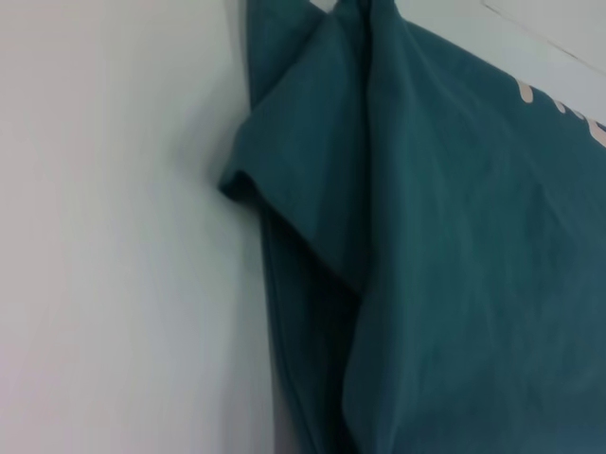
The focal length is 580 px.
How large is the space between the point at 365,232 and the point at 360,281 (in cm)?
2.2

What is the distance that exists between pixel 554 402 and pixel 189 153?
0.691ft

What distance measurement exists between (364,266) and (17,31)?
151 mm

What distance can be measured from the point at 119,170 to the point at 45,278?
4.7 centimetres

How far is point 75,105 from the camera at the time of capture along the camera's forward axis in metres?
0.20

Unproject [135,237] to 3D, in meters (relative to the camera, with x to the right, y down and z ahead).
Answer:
(-0.054, 0.002, 0.195)

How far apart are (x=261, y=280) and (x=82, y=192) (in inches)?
2.80

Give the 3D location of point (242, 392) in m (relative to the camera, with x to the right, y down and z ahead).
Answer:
(-0.018, 0.055, 0.198)

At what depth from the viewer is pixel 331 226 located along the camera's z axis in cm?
23.1

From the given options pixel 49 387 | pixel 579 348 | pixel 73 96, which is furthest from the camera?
pixel 579 348

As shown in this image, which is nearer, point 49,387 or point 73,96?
point 49,387

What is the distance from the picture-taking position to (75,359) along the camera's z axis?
16.9cm

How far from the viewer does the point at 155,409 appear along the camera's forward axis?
17.8 cm

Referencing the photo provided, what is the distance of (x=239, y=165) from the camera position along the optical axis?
0.713 ft

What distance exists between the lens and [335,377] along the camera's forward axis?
0.22m

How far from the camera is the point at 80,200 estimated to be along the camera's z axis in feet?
0.62

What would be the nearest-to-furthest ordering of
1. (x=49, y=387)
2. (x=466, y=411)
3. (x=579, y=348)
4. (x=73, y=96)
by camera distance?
(x=49, y=387)
(x=73, y=96)
(x=466, y=411)
(x=579, y=348)

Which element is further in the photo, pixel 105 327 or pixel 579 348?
pixel 579 348

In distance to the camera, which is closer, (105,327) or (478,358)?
(105,327)

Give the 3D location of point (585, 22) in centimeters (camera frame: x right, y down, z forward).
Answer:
(27.5, -19.9, 55.4)

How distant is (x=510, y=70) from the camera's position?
41.2cm

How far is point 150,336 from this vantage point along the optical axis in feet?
0.61

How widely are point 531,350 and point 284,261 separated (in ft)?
0.47
